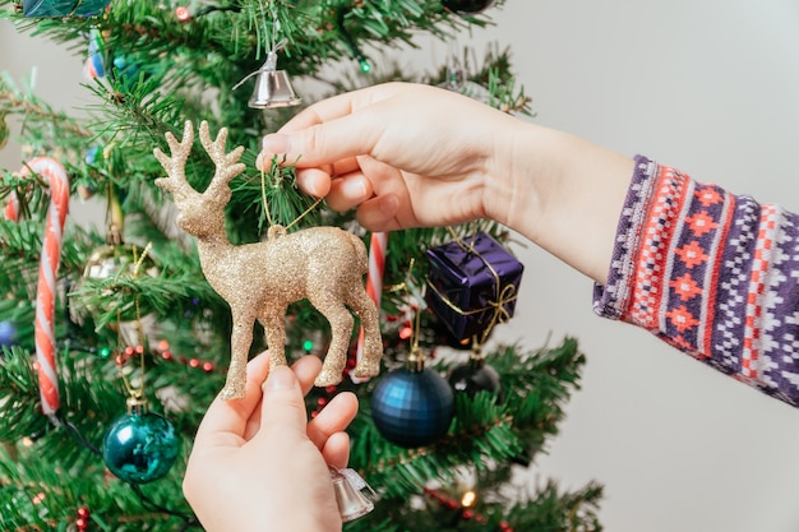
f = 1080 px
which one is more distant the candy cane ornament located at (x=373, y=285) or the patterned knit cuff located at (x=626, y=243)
The candy cane ornament
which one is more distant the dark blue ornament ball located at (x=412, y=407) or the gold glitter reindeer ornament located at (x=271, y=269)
The dark blue ornament ball
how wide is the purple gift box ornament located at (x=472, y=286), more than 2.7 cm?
Yes
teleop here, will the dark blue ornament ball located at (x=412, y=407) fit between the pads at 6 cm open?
Yes
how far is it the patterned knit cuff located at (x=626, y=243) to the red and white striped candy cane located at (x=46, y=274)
32.9 cm
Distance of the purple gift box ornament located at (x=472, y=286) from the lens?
61.8 cm
